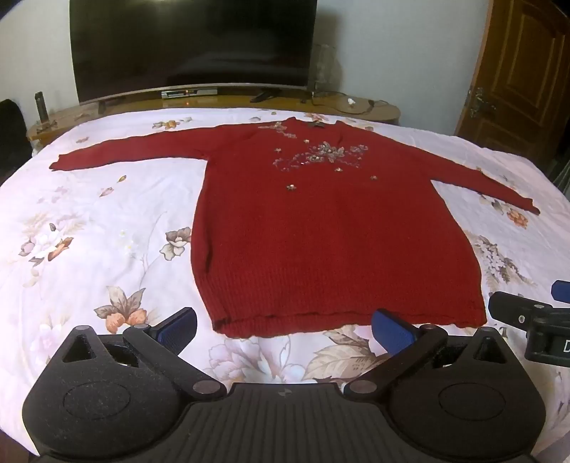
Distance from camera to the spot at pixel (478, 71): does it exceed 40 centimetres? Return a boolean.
True
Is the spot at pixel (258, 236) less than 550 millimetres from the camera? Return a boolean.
True
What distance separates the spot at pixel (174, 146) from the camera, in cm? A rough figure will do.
Around 49 centimetres
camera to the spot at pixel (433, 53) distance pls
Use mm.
Around 1022 millimetres
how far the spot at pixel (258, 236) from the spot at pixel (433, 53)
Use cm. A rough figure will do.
Around 150 centimetres
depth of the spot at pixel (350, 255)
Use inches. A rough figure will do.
Around 13 inches
